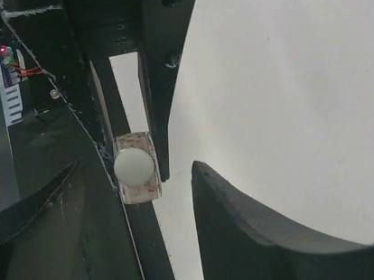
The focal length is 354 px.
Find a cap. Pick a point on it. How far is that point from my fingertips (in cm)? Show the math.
Where the fingertips would meet: at (137, 171), depth ≈ 14.9 cm
Cap: at (134, 166), depth ≈ 17.2 cm
Forward = object depth − fingertip depth = 17.2 − 14.9 = 2.3 cm
Right of the fingertips ≈ -0.2 cm
Down from the fingertips ≈ 0.1 cm
Distance = √(forward² + right² + down²) = √(2.3² + (-0.2)² + 0.1²) = 2.3 cm
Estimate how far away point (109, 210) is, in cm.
44.3
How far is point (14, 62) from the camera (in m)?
0.52
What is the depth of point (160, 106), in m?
0.17
